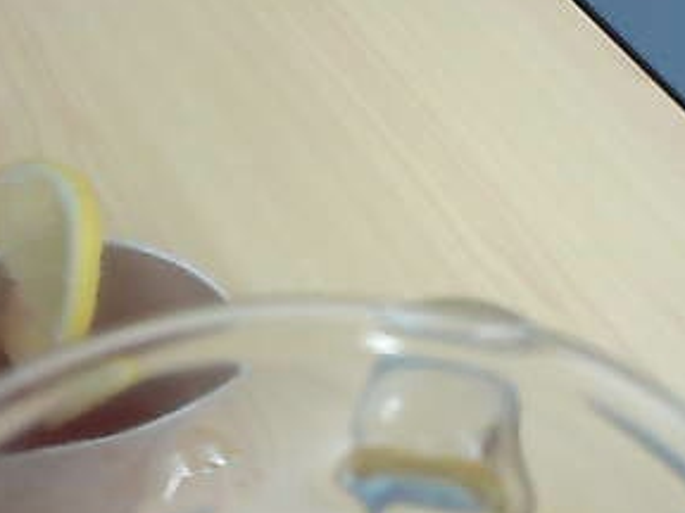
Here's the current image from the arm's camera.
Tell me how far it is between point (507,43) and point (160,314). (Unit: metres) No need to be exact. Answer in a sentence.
The vector from point (507,43) to point (160,314) has a length of 0.37 m.
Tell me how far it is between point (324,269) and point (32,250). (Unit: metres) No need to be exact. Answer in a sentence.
The vector from point (324,269) to point (32,250) has a length of 0.18 m.
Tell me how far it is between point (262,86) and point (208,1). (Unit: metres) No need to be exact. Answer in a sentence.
The vector from point (262,86) to point (208,1) has a length of 0.07 m.
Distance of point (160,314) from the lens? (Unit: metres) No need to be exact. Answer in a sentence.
From where the picture was taken, point (160,314) is about 0.31 m away.
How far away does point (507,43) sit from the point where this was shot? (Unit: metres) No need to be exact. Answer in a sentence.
The camera is separated from point (507,43) by 0.62 m.
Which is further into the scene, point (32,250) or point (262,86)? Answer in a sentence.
Comparing how far point (32,250) and point (262,86) are from the camera, the farther is point (262,86).
